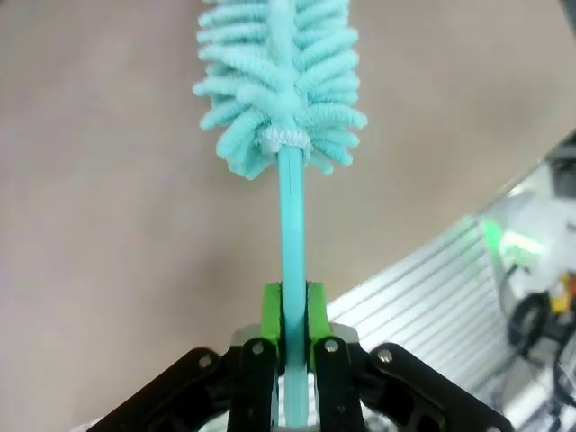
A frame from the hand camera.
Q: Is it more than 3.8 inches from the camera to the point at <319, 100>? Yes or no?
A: Yes
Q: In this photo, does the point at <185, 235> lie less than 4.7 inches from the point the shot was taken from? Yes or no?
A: No
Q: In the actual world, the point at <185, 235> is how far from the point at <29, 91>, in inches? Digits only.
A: 8.1
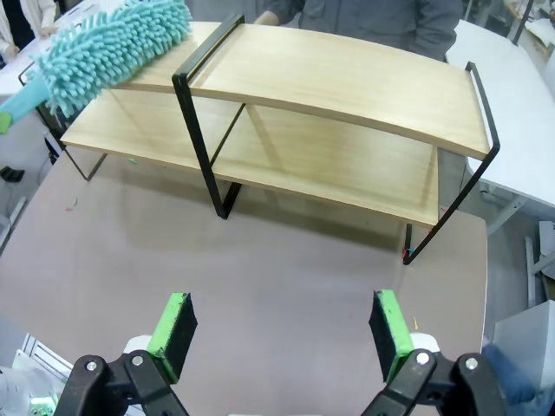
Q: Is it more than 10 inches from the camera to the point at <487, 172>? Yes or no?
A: Yes
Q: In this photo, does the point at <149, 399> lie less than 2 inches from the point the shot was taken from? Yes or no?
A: No
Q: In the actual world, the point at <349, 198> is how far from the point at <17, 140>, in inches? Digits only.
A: 114.7
